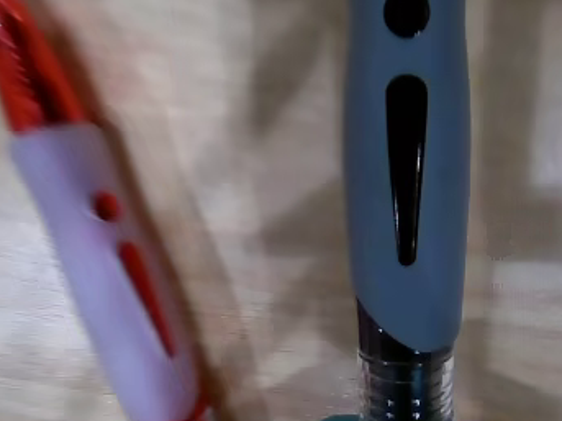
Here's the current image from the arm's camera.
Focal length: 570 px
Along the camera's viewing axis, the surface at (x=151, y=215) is 14.2 cm out.
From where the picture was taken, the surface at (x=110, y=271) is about 13.0 cm away.
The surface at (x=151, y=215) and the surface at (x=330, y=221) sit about 4.3 cm from each other.
